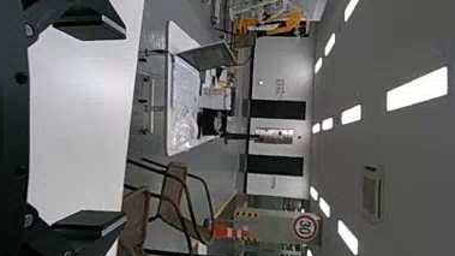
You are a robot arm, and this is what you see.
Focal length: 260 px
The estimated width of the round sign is 0.42 m.
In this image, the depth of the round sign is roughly 4.61 m.
